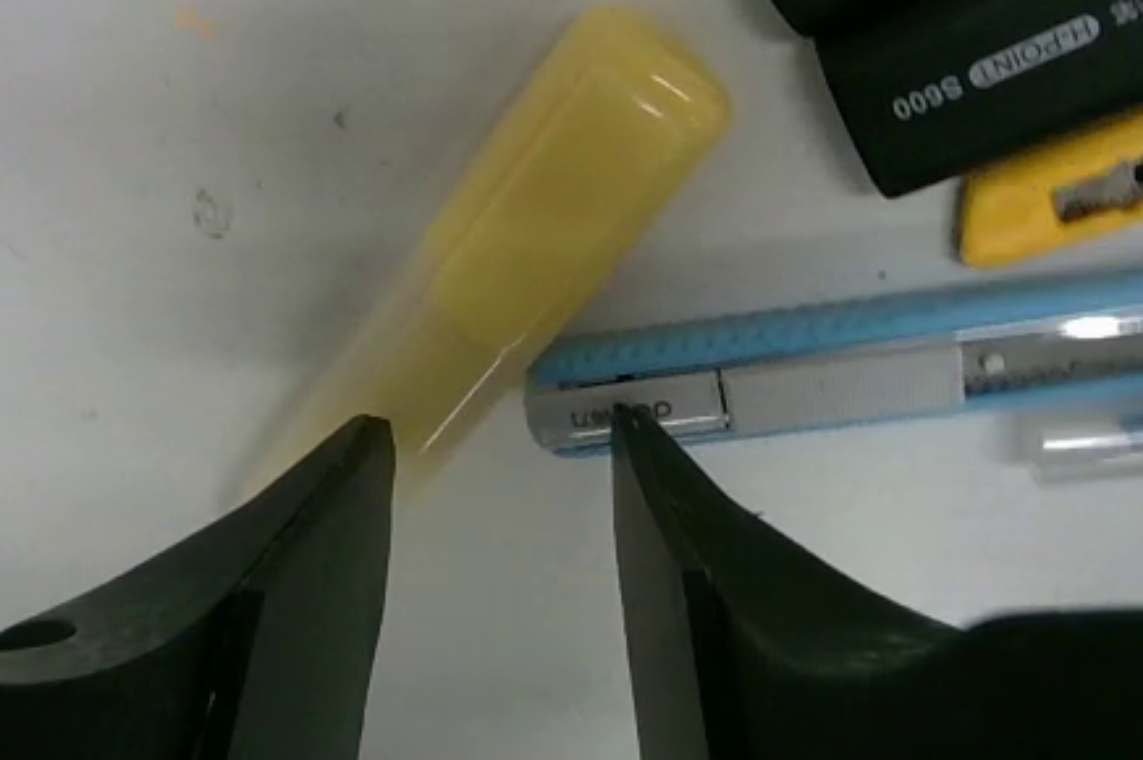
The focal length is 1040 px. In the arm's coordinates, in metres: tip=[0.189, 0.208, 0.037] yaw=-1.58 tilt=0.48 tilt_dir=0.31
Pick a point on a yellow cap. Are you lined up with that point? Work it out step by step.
Yellow cap: at (622, 108)
Spot straight below the gripper: (510, 407)
Gap right in the picture ≈ 0.017 m
Gap up in the picture ≈ 0.047 m
Picture right, in the arm's axes = (cos(yaw), sin(yaw)) = (cos(-1.58), sin(-1.58)) = (-0.009, -1.000)
Picture up, in the arm's axes = (-sin(yaw), cos(yaw)) = (1.000, -0.009)
Move = gap right × picture right + gap up × picture up = 0.017 × (-0.009, -1.000) + 0.047 × (1.000, -0.009) = (0.047, -0.017) m
Target = tip + move = (0.189, 0.208) + (0.047, -0.017) = (0.236, 0.191) m
Distance to move = √(0.047² + (-0.017)²) = 0.050 m
Lined up (within 0.02 m)? 0.050 ≥ 0.02, so no
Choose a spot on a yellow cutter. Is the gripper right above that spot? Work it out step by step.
Yellow cutter: at (1094, 184)
Spot straight below the gripper: (510, 407)
Gap right in the picture ≈ 0.078 m
Gap up in the picture ≈ 0.036 m
Picture right, in the arm's axes = (cos(yaw), sin(yaw)) = (cos(-1.58), sin(-1.58)) = (-0.009, -1.000)
Picture up, in the arm's axes = (-sin(yaw), cos(yaw)) = (1.000, -0.009)
Move = gap right × picture right + gap up × picture up = 0.078 × (-0.009, -1.000) + 0.036 × (1.000, -0.009) = (0.035, -0.078) m
Target = tip + move = (0.189, 0.208) + (0.035, -0.078) = (0.224, 0.130) m
Distance to move = √(0.035² + (-0.078)²) = 0.085 m
Lined up (within 0.02 m)? 0.085 ≥ 0.02, so no
